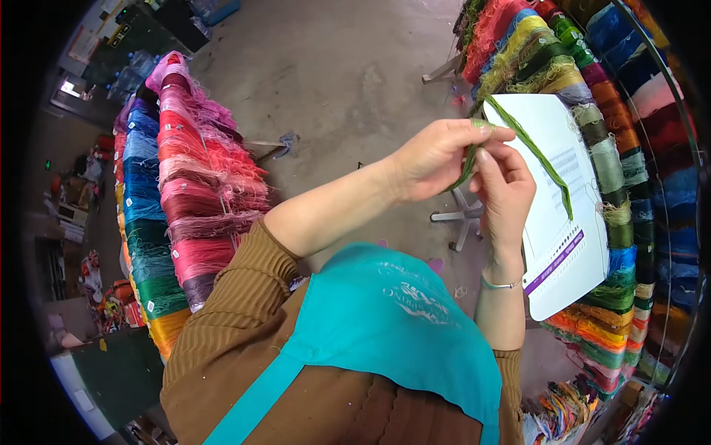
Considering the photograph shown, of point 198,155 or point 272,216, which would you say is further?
point 198,155

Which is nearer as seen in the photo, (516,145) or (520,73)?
(516,145)

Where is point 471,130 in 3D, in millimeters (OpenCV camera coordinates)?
(105, -88, 202)

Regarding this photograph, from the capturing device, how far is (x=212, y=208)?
57.1 cm

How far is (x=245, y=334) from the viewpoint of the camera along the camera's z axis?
165mm

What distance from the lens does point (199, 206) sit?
503 millimetres

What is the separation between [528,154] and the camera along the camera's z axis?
0.43 metres

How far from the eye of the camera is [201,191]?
509 mm

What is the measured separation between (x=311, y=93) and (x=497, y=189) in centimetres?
165.4

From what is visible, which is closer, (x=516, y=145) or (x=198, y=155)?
(x=516, y=145)

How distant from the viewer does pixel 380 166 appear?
236 mm

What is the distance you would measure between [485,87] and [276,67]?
62.73 inches

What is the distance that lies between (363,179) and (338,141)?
1288 mm

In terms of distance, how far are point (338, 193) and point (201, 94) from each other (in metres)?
0.86

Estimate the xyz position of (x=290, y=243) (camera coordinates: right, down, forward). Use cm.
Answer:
(-10.2, 3.4, 28.6)

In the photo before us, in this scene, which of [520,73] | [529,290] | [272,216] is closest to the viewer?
[272,216]

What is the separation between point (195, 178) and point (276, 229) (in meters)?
0.44

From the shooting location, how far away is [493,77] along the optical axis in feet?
2.27

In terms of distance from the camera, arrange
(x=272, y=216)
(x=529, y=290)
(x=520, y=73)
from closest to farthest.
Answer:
(x=272, y=216)
(x=529, y=290)
(x=520, y=73)

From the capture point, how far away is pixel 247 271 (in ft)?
0.79

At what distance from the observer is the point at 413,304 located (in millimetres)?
243

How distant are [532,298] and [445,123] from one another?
471mm

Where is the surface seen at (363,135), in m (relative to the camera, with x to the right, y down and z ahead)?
(-0.034, -0.531, 1.406)
